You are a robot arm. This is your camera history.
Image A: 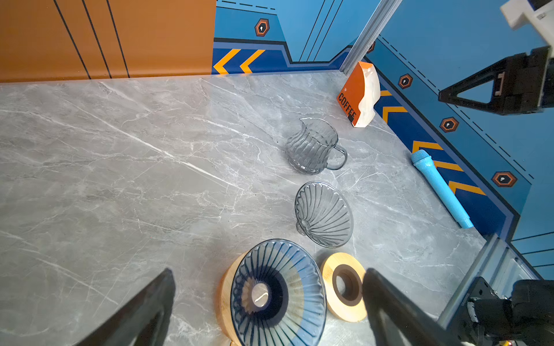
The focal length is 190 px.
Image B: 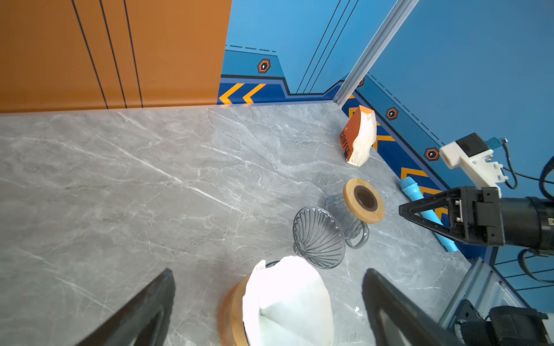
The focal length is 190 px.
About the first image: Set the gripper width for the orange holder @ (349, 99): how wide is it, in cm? Approx. 11.1 cm
